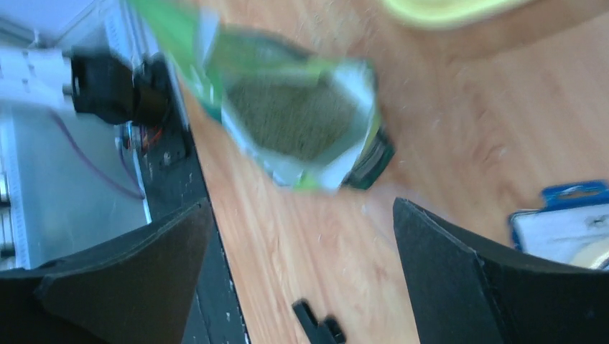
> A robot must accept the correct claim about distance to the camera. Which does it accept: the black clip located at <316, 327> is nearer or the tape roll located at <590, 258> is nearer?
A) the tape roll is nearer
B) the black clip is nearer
A) the tape roll is nearer
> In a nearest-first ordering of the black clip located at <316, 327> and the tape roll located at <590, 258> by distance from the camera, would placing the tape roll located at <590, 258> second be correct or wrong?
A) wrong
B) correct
A) wrong
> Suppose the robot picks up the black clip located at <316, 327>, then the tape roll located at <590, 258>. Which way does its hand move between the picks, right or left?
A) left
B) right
B) right
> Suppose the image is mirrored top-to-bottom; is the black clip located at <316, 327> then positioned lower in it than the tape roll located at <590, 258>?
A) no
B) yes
A) no
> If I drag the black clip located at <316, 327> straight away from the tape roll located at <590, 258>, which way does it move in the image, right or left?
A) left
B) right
A) left
